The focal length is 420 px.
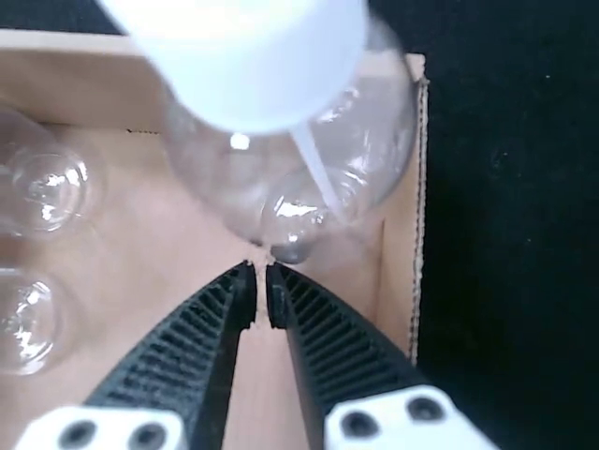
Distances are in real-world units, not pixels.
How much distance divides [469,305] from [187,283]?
96mm

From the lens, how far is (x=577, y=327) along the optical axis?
134 mm

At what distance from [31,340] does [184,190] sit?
0.255 ft

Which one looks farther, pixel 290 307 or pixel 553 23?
pixel 553 23

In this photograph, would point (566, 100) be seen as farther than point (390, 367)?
Yes

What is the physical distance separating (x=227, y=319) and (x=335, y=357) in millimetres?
29

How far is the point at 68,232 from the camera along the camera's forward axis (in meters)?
0.161

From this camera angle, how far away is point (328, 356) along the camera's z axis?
0.094m

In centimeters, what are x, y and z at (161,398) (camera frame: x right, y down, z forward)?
(-2.6, 3.5, 8.3)

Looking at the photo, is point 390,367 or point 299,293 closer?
point 390,367

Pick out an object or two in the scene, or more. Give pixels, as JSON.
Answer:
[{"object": "cardboard box", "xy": [397, 268]}]

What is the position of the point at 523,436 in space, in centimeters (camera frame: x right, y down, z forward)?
(7.1, 6.7, 13.1)

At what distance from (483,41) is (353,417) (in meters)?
0.138

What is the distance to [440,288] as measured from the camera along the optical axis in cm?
14.1

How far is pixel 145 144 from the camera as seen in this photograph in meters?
0.164

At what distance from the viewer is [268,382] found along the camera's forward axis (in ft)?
0.467

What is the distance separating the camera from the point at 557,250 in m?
0.139

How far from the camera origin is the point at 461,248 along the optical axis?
14.3 cm
